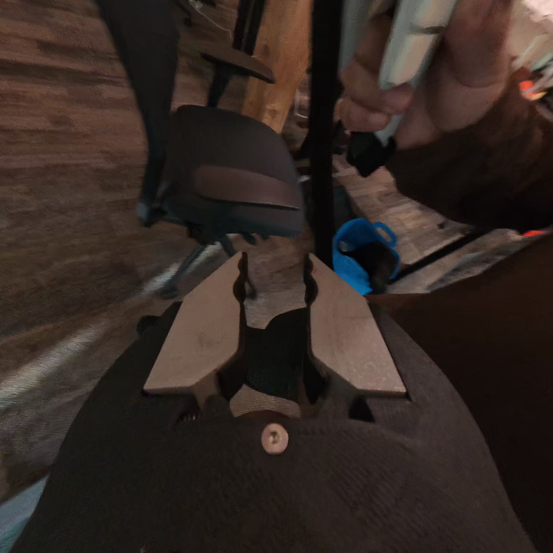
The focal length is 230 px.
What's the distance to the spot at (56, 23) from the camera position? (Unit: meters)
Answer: The spot at (56, 23) lies at roughly 1.494 m from the camera.
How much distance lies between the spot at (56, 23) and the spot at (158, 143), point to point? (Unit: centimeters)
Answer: The direct distance between the spot at (56, 23) and the spot at (158, 143) works out to 208.0 cm.
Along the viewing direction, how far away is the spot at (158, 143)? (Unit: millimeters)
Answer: Along the camera's viewing axis, the spot at (158, 143) is 461 mm out.
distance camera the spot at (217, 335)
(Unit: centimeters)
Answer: The z-distance from the camera to the spot at (217, 335) is 7.9 cm.
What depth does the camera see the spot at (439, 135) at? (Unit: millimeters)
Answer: The z-distance from the camera to the spot at (439, 135) is 178 mm.
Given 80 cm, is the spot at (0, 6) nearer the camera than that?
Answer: no
